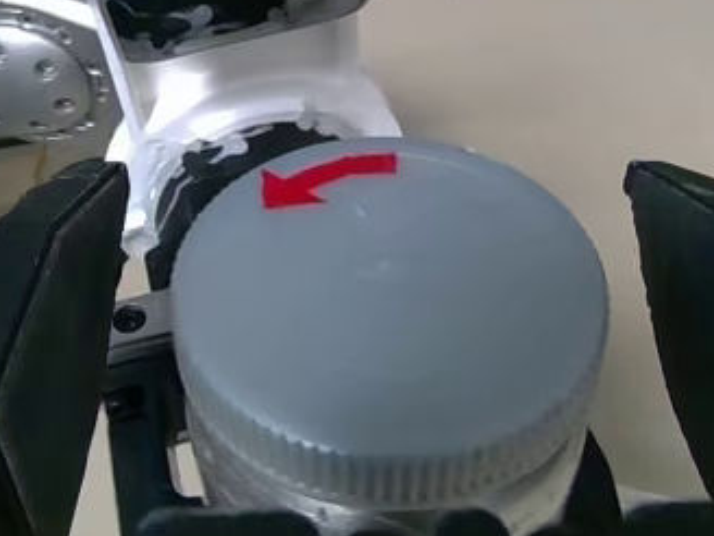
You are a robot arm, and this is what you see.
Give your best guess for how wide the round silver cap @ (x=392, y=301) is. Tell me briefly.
In reality, the round silver cap @ (x=392, y=301) is 4.7 centimeters wide.
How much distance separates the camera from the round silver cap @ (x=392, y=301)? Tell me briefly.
The range from the camera to the round silver cap @ (x=392, y=301) is 9.7 centimeters.
